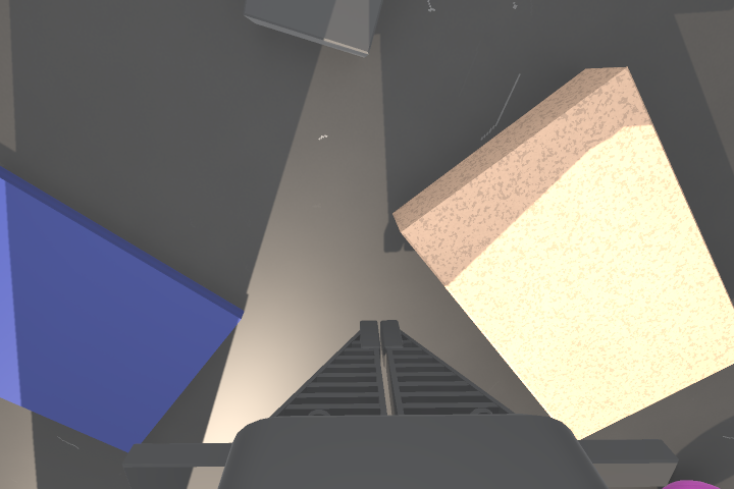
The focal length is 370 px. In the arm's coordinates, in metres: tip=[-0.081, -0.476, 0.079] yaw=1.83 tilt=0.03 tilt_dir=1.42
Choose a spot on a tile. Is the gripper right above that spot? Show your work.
Tile: at (66, 316)
Going straight down, the gripper lands at: (373, 301)
Gap right in the picture ≈ -0.120 m
Gap up in the picture ≈ 0.001 m
Picture right, in the arm's axes = (cos(yaw), sin(yaw)) = (cos(1.83), sin(1.83)) = (-0.256, 0.967)
Picture up, in the arm's axes = (-sin(yaw), cos(yaw)) = (-0.967, -0.256)
Move = gap right * picture right + gap up * picture up = -0.120 * (-0.256, 0.967) + 0.001 * (-0.967, -0.256) = (0.030, -0.116) m
Goal = tip + move = (-0.081, -0.476) + (0.030, -0.116) = (-0.051, -0.592) m
Length of the move = sqrt(0.030^2 + (-0.116)^2) = 0.120 m
Lined up (within 0.02 m)? 0.120 >= 0.02, so no
